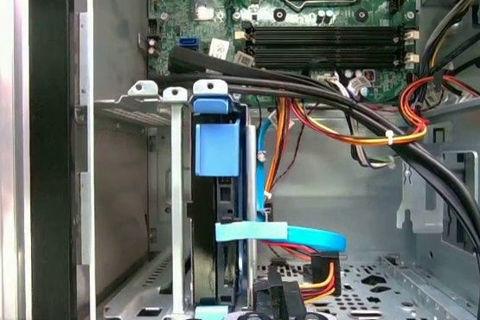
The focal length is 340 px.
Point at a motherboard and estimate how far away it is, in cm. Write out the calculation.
Position in the image: (320, 13)
Edges: (149, 25), (415, 25)
Size in the image = 415 − 149 = 266 px
True size ≈ 24.1 cm
Distance from the camera = focal length × true size / size in the image = 340 × 24.1 / 266 = 30.8 cm
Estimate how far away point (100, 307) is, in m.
0.18
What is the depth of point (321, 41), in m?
0.30
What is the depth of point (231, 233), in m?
0.16
